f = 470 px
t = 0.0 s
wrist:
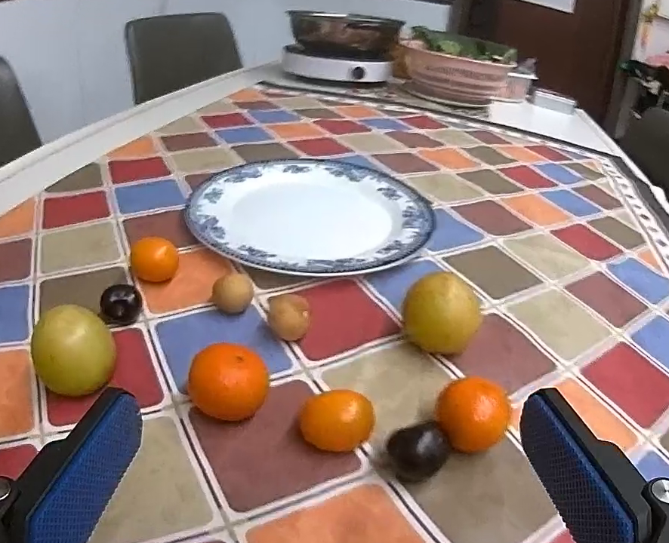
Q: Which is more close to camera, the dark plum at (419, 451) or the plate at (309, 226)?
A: The dark plum.
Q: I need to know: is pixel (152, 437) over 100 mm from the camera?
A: Yes.
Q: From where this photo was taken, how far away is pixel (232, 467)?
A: 204 mm.
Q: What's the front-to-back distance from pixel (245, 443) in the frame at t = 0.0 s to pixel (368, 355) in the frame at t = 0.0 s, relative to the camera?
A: 61 mm.
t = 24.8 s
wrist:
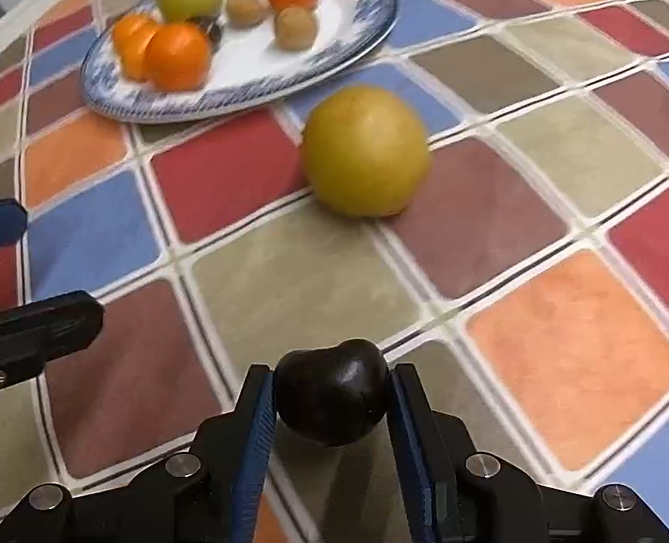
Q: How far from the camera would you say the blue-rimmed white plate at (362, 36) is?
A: 238 mm.
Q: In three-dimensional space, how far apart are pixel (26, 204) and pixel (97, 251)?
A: 73 mm.
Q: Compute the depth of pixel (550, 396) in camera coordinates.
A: 142 mm.
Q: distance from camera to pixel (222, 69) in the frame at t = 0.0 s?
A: 1110 mm.
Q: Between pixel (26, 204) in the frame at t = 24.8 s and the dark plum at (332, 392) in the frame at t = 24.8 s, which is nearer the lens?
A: The dark plum at (332, 392) in the frame at t = 24.8 s.
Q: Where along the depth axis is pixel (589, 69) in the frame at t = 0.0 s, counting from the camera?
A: 2074 mm.
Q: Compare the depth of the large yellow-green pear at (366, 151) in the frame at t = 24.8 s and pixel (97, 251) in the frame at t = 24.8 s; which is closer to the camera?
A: The large yellow-green pear at (366, 151) in the frame at t = 24.8 s.
